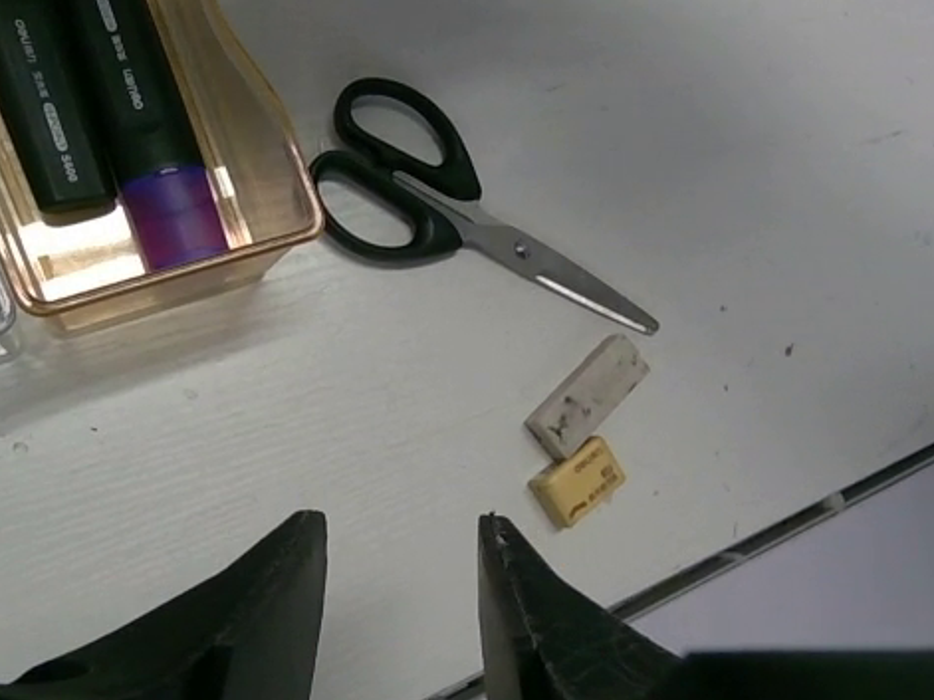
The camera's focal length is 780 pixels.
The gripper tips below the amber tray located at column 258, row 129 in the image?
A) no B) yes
B
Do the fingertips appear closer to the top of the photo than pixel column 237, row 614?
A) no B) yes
B
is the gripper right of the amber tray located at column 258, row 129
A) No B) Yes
B
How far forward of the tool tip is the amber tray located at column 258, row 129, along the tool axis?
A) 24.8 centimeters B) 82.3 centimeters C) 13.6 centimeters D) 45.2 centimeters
C
